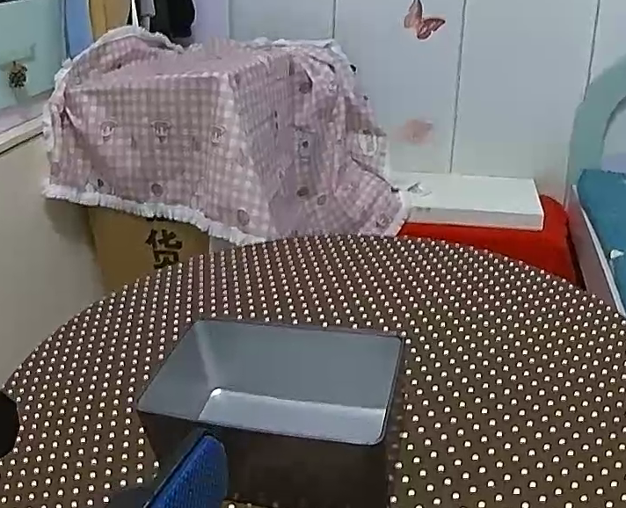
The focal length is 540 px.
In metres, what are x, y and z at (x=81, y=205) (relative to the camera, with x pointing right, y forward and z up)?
(-0.583, 1.264, 0.123)

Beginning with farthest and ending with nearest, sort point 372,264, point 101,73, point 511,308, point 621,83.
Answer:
point 621,83 > point 101,73 > point 372,264 > point 511,308

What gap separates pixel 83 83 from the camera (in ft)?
3.77

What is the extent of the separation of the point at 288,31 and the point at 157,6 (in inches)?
16.95

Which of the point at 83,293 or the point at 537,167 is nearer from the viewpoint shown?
the point at 83,293

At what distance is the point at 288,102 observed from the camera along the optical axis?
4.273 feet

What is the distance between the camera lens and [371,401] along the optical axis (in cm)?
35.8

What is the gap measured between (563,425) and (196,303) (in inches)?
13.54

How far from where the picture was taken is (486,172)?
1669 millimetres

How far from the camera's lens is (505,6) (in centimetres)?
142.1

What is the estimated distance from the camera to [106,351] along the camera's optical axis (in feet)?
1.49

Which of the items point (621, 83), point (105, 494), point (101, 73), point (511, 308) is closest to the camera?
point (105, 494)

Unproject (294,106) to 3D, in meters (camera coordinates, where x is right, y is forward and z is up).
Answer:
(-0.057, 1.327, 0.364)

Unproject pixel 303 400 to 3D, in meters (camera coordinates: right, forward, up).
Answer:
(-0.009, 0.374, -0.102)

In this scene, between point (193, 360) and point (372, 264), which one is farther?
point (372, 264)

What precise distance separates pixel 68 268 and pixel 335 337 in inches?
42.78

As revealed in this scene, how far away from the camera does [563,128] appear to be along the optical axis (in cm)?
152.8

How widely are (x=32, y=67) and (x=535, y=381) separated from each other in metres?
1.26

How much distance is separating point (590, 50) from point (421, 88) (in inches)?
21.08

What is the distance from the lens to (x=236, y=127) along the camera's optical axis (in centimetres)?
102.9

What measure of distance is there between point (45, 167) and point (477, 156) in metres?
1.26

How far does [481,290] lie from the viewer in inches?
19.31

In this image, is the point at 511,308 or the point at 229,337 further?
the point at 511,308
